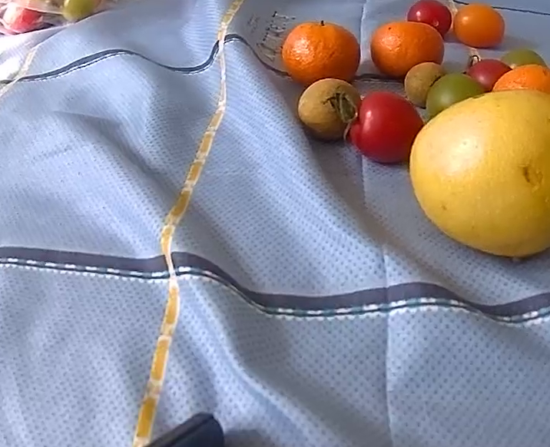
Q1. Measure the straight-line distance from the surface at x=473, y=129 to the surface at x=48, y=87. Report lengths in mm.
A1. 252

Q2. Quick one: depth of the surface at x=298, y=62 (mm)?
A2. 273

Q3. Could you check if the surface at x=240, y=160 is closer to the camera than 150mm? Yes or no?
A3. No

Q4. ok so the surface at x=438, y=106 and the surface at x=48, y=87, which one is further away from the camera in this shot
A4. surface at x=48, y=87

